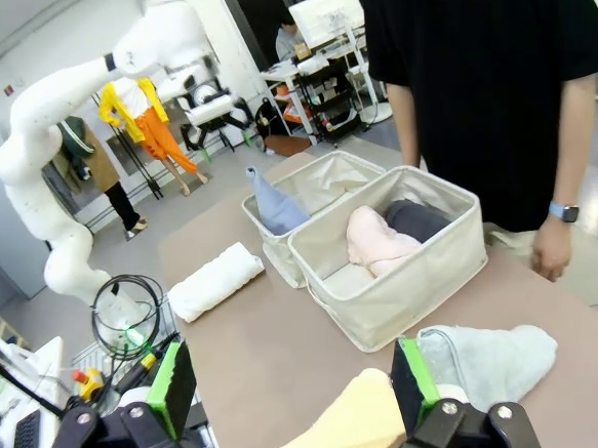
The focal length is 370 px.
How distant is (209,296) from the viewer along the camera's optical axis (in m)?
0.779

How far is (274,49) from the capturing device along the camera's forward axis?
4410 mm

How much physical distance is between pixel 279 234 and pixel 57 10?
14.579ft

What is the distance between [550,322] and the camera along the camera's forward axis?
0.463 m

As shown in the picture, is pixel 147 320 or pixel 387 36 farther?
pixel 147 320

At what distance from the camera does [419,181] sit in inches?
26.82

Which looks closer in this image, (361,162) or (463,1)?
(463,1)

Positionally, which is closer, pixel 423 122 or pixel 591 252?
pixel 423 122

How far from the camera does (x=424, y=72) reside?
0.595 metres

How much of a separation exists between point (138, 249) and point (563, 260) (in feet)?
11.229

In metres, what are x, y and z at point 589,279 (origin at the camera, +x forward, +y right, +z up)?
(1.320, 1.325, -0.236)

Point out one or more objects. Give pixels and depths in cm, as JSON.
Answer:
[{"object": "yellow roll", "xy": [342, 432], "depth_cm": 42.2}, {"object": "grey-green cone", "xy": [490, 359], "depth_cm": 34.6}]

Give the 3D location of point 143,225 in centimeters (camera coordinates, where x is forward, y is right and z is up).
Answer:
(369.2, -163.9, -0.1)

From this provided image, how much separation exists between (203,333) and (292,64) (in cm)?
360.2

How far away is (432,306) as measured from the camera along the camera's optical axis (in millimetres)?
573

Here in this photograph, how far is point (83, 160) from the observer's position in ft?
10.369

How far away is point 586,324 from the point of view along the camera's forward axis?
1.402ft

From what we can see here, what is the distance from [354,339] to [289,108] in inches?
136.00
